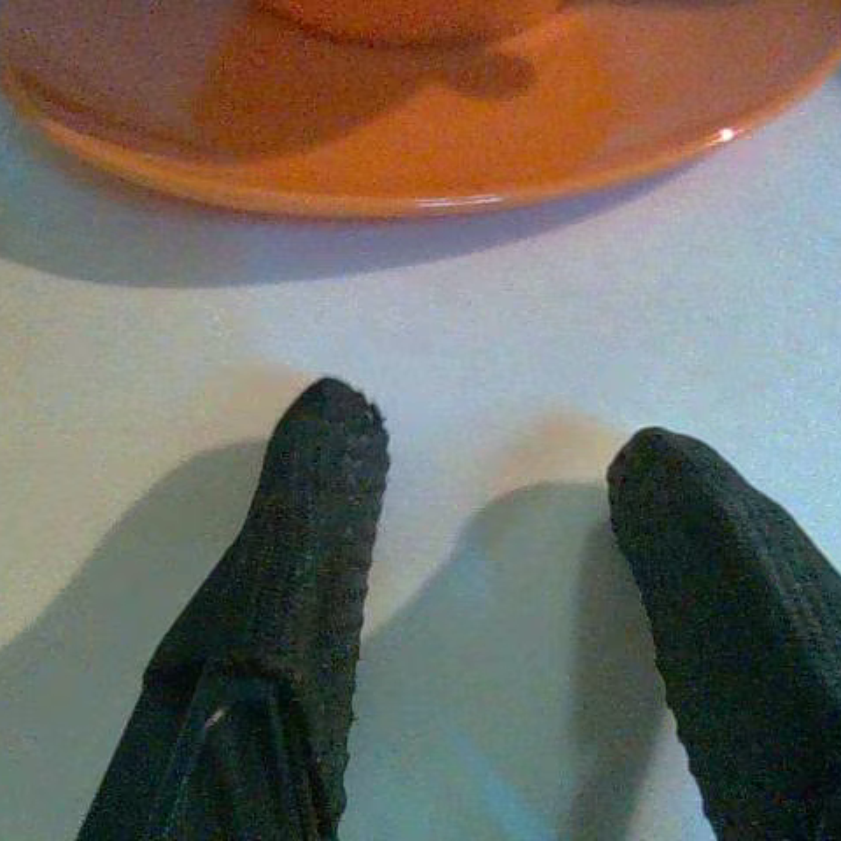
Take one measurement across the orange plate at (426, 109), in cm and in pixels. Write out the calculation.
True span ≈ 15.6 cm
Edges: (18, 109), (782, 109)
Span in pixels = 782 − 18 = 764 px
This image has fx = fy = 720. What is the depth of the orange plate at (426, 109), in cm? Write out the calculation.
Distance from the camera = focal length × true span / span in pixels = 720 × 15.6 / 764 = 14.7 cm
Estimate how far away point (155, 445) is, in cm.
11.6
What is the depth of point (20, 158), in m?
0.156
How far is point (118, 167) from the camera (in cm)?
12.7
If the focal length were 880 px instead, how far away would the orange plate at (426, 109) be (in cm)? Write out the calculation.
Distance from the camera = focal length × true span / span in pixels = 880 × 15.6 / 764 = 18.0 cm
